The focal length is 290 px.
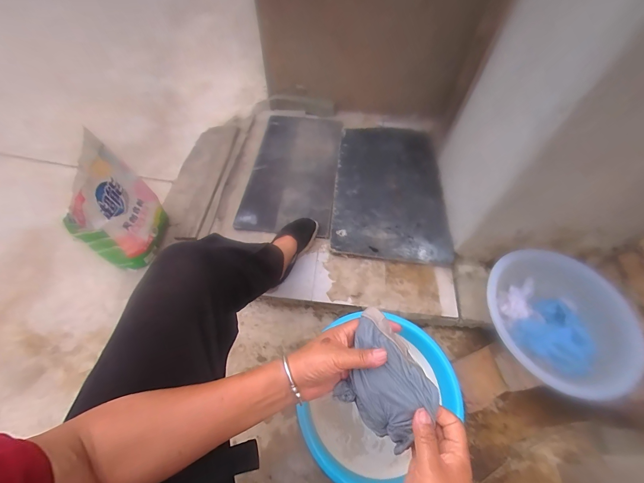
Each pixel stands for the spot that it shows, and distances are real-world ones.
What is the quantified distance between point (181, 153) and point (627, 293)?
147.5 centimetres

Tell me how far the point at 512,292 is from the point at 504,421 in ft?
1.042

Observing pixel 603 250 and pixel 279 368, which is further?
pixel 603 250

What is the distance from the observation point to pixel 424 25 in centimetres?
105.2

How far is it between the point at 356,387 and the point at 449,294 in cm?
49.2

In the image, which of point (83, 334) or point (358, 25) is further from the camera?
point (358, 25)

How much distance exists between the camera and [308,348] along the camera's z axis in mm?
354

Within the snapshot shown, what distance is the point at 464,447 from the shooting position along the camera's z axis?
30.4 cm

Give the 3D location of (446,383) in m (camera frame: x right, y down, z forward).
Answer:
(0.275, 0.314, 0.650)

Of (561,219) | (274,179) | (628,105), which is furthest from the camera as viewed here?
(274,179)

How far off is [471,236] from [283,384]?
0.577 metres

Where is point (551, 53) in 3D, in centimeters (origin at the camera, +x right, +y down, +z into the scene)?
(38.1, -31.3, 48.8)

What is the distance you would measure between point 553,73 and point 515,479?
817 mm

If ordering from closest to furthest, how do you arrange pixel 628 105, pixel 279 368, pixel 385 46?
1. pixel 279 368
2. pixel 628 105
3. pixel 385 46

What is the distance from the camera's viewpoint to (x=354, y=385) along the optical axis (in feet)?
1.188

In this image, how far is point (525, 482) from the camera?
0.638 metres

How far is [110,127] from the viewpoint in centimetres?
111.6

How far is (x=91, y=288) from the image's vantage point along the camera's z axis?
2.596ft

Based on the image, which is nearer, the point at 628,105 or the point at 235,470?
the point at 235,470

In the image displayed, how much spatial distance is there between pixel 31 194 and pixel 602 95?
61.20 inches

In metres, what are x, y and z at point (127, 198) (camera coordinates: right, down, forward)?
(-0.508, -0.112, 0.765)

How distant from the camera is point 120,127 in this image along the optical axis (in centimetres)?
111.4

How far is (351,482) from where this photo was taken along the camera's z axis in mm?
543
